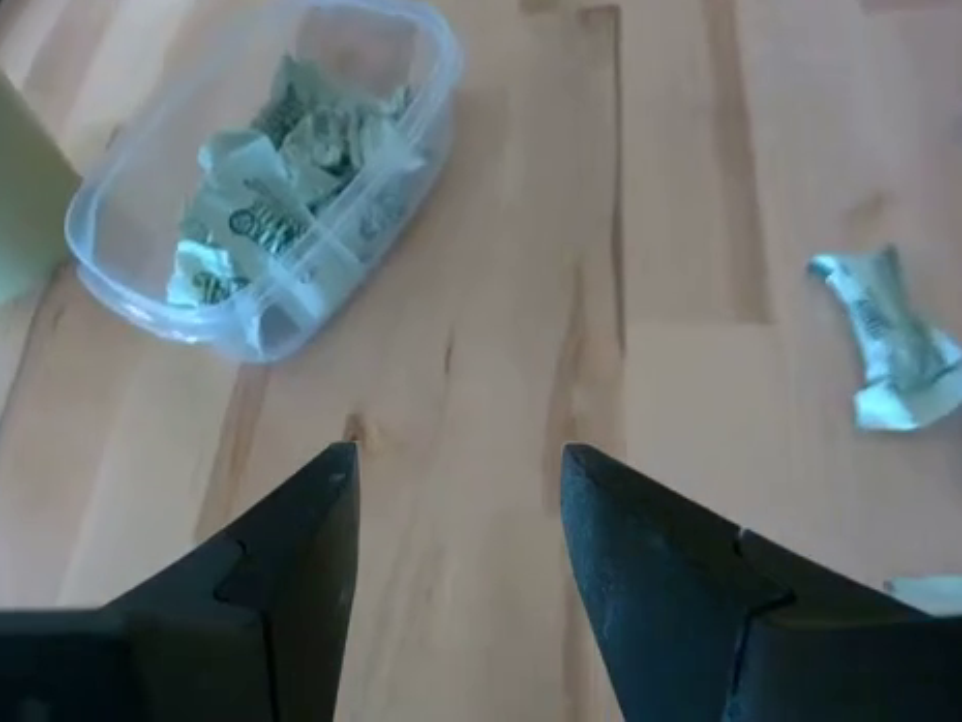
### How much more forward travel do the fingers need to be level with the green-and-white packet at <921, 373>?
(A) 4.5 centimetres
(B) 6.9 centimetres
B

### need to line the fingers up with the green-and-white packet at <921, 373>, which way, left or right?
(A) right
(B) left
A

